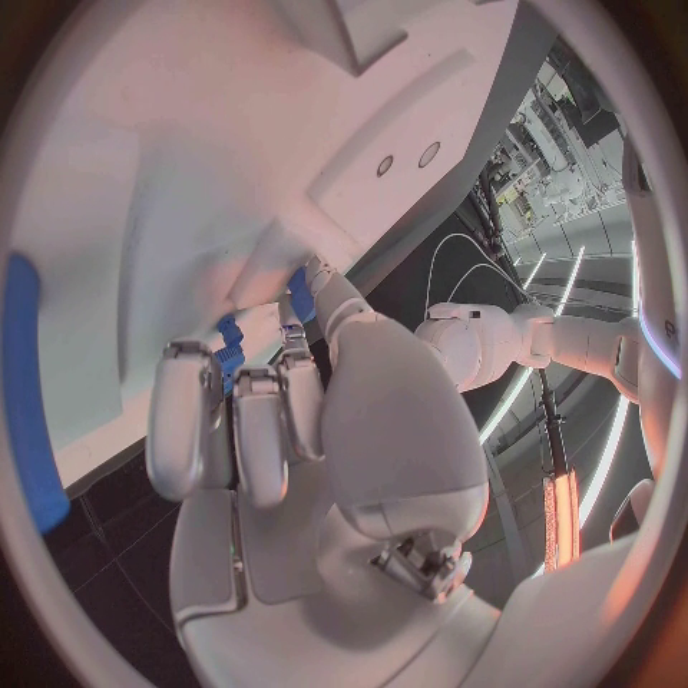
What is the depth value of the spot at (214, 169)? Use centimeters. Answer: About 4.4 centimeters from the camera.
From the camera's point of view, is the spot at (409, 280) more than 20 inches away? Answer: Yes
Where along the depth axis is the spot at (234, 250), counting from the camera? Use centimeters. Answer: That's 8.1 centimeters.
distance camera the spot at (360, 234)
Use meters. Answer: Somewhere near 0.163 meters.
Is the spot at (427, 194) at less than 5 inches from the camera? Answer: No
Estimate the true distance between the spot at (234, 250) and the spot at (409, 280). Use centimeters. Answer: About 60.9 centimeters.
